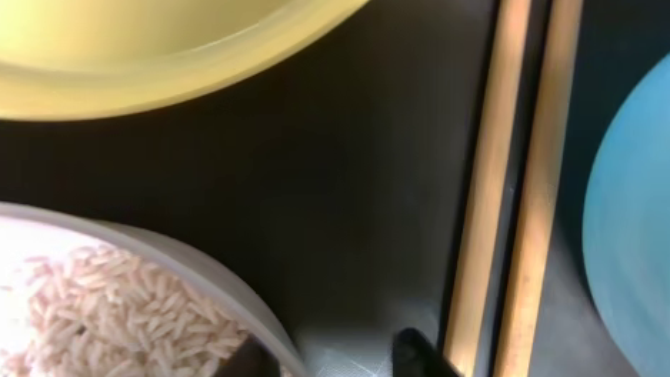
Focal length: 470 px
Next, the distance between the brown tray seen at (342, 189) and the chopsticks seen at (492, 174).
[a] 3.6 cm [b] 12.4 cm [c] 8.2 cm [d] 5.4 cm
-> a
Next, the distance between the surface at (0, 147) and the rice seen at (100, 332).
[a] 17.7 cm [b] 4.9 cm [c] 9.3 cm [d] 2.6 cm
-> b
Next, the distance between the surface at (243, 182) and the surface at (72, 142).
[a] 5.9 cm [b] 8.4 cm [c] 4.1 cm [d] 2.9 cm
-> c
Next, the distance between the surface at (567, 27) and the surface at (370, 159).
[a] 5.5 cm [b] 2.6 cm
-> a
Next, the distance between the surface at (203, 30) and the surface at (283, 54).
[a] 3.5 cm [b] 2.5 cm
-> b
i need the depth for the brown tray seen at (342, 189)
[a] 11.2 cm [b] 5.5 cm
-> a
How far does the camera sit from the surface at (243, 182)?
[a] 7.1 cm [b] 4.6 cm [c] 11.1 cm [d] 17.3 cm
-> c
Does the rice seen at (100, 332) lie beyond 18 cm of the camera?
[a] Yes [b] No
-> b
